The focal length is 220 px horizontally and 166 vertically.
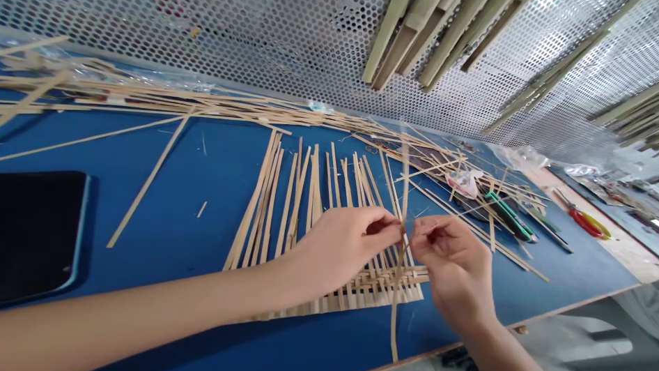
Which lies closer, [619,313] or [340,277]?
[340,277]

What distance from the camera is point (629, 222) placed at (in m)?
0.622

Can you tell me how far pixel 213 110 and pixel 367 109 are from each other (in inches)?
13.56

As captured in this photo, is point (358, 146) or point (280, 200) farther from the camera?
point (358, 146)

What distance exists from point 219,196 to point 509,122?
0.846 m

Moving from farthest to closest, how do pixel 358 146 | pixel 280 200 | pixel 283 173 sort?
pixel 358 146 > pixel 283 173 > pixel 280 200

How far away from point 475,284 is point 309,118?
0.465 metres

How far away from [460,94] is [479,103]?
0.282 feet

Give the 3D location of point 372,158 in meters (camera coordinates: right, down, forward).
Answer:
(0.087, -0.071, 0.428)

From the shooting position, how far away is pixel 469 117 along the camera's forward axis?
610 millimetres

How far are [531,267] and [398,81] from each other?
56.8cm

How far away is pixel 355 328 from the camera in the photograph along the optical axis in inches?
7.61

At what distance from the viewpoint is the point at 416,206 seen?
362mm

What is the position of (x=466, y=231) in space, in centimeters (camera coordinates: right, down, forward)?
(12.1, 5.3, 17.4)

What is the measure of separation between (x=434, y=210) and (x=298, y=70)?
455 millimetres

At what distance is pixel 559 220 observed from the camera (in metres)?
0.466

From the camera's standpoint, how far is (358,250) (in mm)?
154

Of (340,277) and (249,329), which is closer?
(340,277)

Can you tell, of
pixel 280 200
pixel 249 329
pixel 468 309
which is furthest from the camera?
pixel 280 200

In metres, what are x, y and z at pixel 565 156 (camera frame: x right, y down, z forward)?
(1.274, -0.213, 0.996)

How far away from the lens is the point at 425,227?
0.598ft

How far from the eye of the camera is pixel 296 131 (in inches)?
16.96

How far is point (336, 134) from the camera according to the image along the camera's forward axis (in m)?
0.465
